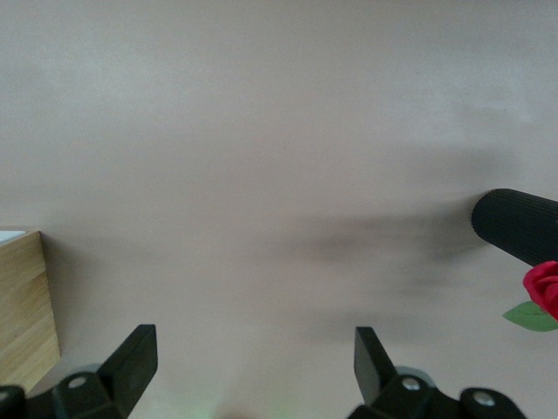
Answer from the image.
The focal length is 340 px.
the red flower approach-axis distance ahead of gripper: 78 mm
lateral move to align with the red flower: right by 201 mm
